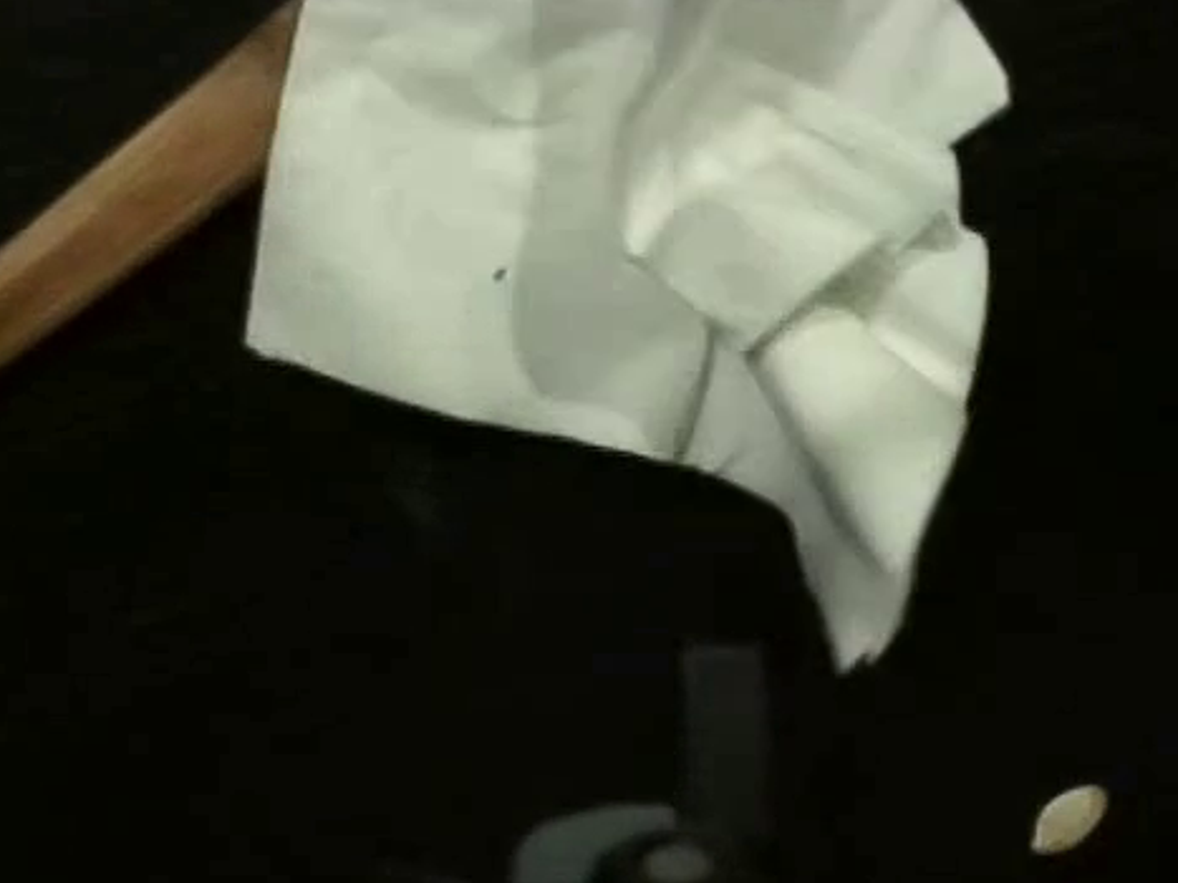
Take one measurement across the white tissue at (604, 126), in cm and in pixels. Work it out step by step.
Real size ≈ 12.7 cm
Edge pixels: (291, 67), (958, 194)
Size in pixels = √((958 - 291)² + (194 - 67)²) = 679 px
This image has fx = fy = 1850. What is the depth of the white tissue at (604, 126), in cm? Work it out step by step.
Depth = focal length · real size / size in pixels = 1850 · 12.7 / 679 = 34.6 cm
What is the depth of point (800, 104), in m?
0.35
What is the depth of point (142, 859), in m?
0.36
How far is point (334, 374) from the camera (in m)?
0.35
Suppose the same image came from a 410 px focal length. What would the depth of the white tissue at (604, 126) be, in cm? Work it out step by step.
Depth = focal length · real size / size in pixels = 410 · 12.7 / 679 = 7.7 cm
